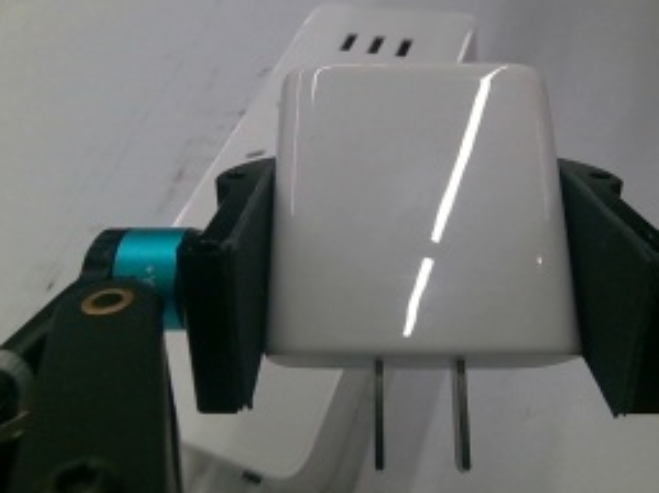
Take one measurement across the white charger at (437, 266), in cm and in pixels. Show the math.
True span ≈ 4.7 cm
Edge pixels: (274, 266), (568, 266)
Span in pixels = 568 − 274 = 294 px
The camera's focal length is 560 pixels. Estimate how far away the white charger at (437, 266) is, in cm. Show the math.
Depth = focal length × true span / span in pixels = 560 × 4.7 / 294 = 9.0 cm
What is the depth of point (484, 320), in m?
0.086
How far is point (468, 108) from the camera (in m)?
0.096
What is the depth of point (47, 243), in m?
0.261
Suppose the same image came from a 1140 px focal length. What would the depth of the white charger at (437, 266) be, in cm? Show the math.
Depth = focal length × true span / span in pixels = 1140 × 4.7 / 294 = 18.2 cm
